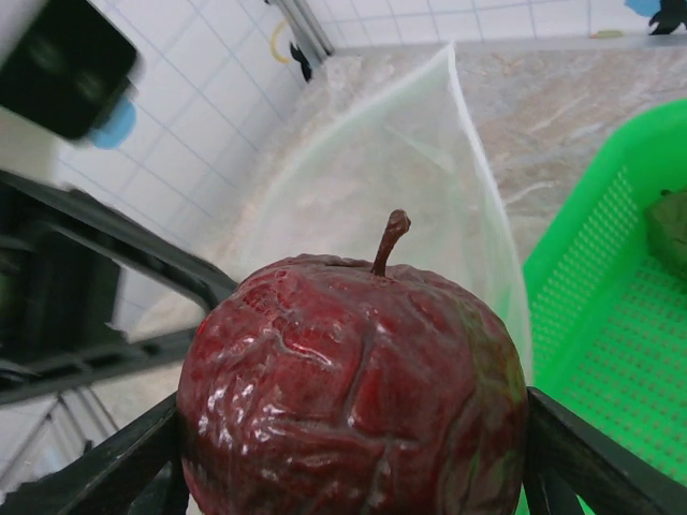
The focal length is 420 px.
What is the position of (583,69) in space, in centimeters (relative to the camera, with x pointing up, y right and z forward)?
(22.2, 27.7, 48.8)

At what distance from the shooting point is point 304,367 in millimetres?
69

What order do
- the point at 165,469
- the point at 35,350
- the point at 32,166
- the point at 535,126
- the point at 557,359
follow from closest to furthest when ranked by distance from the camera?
the point at 165,469, the point at 35,350, the point at 32,166, the point at 557,359, the point at 535,126

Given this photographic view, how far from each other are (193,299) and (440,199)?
0.391 metres

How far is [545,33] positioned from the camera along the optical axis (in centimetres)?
56.1

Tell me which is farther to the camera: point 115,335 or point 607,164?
point 607,164

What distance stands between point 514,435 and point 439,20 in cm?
69.7

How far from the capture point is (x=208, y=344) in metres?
0.078

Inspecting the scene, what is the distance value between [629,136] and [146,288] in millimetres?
706

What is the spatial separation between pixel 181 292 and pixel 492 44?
627 millimetres

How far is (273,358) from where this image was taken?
0.234 ft

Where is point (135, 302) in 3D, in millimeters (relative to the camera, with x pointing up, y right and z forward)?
(-75, -362, 715)

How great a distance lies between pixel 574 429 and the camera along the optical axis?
0.224 feet

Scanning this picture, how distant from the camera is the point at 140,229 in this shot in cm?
13.1

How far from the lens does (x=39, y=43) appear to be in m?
0.122

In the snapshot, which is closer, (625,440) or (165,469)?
(165,469)

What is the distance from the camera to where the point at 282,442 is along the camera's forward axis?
65 mm

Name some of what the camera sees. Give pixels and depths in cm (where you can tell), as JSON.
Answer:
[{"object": "dark red toy apple", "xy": [354, 376], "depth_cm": 6.8}, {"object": "green mesh basket", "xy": [601, 322]}, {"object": "clear zip-top bag", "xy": [365, 182]}, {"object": "marbled table", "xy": [558, 97], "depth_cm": 48.6}]
